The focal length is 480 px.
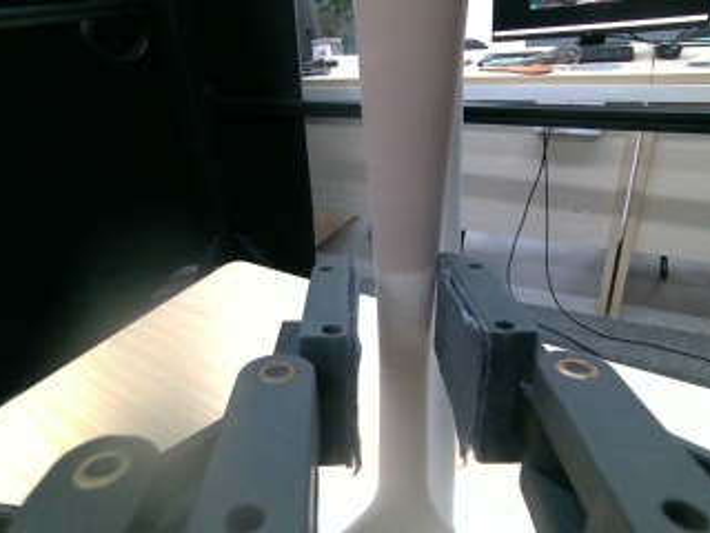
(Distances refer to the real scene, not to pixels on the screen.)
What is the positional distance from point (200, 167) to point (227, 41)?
15.68 inches

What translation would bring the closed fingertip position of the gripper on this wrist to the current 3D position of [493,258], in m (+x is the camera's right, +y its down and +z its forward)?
(0.514, -0.036, 1.707)

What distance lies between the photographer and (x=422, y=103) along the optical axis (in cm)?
7.6

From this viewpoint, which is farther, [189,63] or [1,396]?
[189,63]

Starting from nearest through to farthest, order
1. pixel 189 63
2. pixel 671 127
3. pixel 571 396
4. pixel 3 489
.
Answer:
1. pixel 571 396
2. pixel 3 489
3. pixel 671 127
4. pixel 189 63

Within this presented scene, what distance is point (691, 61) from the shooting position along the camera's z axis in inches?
49.78

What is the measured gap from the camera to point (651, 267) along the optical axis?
69.12 inches

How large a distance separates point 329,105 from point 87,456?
127.1 centimetres

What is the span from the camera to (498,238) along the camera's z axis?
1.85 m

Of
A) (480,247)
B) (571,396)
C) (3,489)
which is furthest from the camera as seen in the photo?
(480,247)

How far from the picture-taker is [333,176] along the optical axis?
1.81 m

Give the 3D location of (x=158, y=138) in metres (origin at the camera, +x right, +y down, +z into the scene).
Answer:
(-0.609, -0.397, 1.491)

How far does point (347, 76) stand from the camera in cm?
164.8

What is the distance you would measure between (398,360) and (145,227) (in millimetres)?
1564

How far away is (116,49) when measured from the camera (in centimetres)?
134.3

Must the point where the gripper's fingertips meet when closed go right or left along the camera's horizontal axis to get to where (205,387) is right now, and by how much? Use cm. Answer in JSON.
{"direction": "left", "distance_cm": 16.3}

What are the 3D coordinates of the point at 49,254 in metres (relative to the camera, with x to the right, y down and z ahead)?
(-0.813, -0.033, 1.277)

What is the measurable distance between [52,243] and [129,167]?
1.016 feet

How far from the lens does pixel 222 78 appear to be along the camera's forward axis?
1.44m

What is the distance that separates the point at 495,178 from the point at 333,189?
0.62 m

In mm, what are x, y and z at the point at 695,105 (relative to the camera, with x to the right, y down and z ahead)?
(781, -369, 1097)

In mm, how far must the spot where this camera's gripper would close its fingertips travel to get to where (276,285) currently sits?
561

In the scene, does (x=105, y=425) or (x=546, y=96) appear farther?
(x=546, y=96)

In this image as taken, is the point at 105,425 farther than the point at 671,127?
No

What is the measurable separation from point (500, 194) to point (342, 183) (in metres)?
0.58

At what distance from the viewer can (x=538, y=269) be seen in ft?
5.72

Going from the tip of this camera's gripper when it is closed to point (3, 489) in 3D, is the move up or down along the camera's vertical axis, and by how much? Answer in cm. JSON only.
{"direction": "down", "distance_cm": 18.7}
